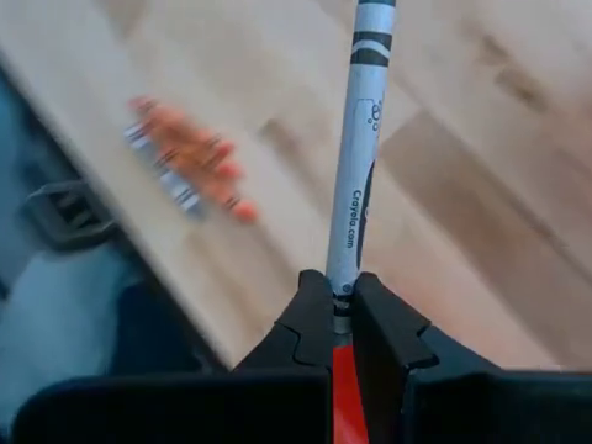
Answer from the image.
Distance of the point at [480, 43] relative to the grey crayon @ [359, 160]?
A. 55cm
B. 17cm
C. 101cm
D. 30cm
B.
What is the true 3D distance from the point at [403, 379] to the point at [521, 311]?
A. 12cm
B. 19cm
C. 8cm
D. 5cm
B.
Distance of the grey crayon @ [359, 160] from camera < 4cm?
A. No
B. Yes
A.
